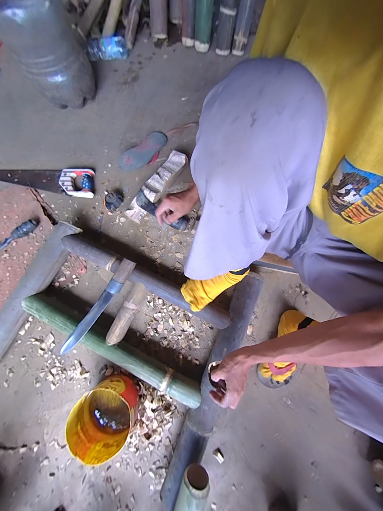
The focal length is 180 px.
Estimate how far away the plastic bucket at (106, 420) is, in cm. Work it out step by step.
Edges: (130, 378), (76, 458)
True size ≈ 25.8 cm
Apparent size = √((130 - 76)² + (458 - 378)²) = 97 px
Distance = focal length × true size / apparent size = 180 × 25.8 / 97 = 47.9 cm
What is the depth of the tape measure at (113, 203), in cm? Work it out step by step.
Edges: (105, 207), (121, 194)
True size ≈ 7.9 cm
Apparent size = √((121 - 105)² + (207 - 194)²) = 21 px
Distance = focal length × true size / apparent size = 180 × 7.9 / 21 = 67.7 cm
